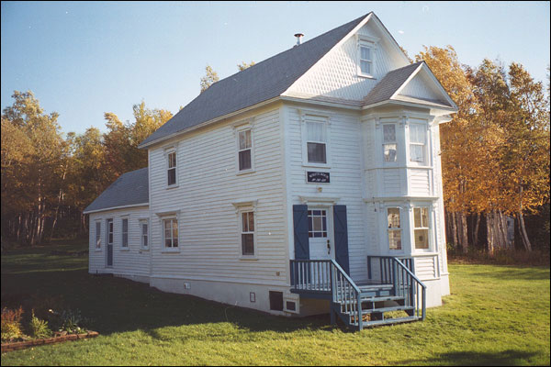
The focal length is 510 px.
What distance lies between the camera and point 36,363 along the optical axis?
8797mm

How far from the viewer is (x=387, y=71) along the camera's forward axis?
17500 millimetres

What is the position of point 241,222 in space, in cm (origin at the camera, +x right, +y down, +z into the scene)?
(-105, 123, 1614)

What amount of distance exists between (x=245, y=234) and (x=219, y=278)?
81.5 inches

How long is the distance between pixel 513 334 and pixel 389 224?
4887 mm

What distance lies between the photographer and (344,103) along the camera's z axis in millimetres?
15523

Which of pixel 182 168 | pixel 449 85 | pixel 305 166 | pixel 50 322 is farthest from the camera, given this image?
pixel 449 85

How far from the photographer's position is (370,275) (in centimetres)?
1562

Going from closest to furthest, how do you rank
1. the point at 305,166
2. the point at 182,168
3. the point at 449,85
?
the point at 305,166 < the point at 182,168 < the point at 449,85

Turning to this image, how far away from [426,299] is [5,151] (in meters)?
12.0

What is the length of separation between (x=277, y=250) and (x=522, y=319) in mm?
6582

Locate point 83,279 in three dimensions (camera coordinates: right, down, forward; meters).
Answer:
(-8.56, 4.27, 22.81)

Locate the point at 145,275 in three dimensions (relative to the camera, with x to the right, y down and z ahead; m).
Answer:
(-5.60, 3.98, 22.11)

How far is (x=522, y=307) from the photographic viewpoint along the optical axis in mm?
14211

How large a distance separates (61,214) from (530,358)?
45268 millimetres

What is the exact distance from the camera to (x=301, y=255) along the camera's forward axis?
14320 mm

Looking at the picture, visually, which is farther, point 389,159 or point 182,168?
point 182,168

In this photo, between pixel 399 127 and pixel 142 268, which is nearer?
pixel 399 127

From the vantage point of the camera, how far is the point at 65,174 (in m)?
41.8

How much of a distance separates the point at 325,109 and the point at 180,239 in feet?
25.5

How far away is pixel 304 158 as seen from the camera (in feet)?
48.5

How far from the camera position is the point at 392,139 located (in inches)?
620

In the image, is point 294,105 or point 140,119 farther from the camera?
point 140,119
